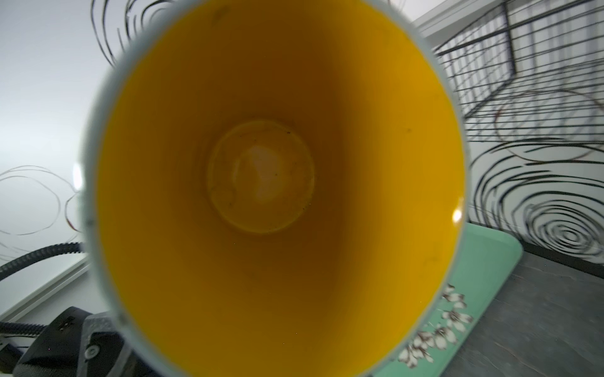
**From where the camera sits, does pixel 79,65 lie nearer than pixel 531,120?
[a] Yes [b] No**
[b] No

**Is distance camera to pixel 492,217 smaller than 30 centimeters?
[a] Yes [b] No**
[b] No

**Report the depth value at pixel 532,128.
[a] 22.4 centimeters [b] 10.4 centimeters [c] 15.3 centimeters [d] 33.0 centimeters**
[d] 33.0 centimeters

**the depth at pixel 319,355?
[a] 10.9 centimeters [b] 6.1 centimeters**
[b] 6.1 centimeters

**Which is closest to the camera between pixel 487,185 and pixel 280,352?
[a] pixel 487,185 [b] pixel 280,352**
[b] pixel 280,352

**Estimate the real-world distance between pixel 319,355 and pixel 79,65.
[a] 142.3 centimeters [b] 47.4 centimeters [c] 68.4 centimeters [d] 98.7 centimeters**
[c] 68.4 centimeters

